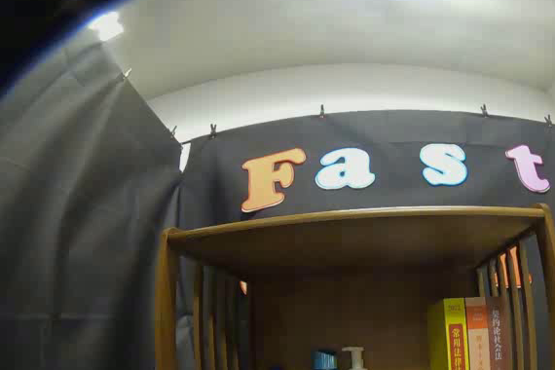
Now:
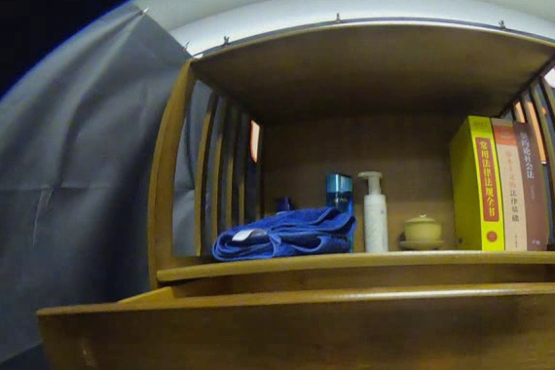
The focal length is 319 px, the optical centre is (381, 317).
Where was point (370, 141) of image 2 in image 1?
[351, 301]
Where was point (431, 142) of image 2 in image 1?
[409, 302]
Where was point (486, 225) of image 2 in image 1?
out of view
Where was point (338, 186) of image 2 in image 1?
[324, 364]
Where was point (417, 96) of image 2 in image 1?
[395, 262]
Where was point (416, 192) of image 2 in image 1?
[394, 355]
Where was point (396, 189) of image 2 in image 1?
[377, 356]
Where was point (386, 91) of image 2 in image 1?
[365, 260]
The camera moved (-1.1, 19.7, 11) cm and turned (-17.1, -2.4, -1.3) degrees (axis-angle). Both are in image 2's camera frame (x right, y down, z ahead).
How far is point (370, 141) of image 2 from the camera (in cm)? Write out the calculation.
Same point in image 1: (351, 301)
Lens distortion: too large to triangulate
Depth by eye: about 61.5 cm
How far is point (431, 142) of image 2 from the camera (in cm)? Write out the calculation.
Same point in image 1: (409, 302)
Lens distortion: too large to triangulate
Depth by eye: about 60.8 cm
